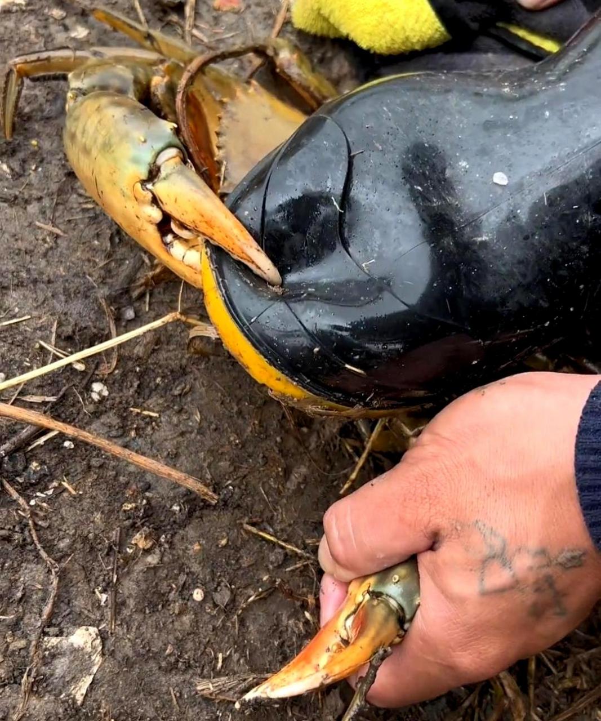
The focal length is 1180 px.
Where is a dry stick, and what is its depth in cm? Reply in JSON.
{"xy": [115, 582], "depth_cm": 44.4}
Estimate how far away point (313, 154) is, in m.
0.387
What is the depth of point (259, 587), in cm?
46.5
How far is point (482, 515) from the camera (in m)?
0.379
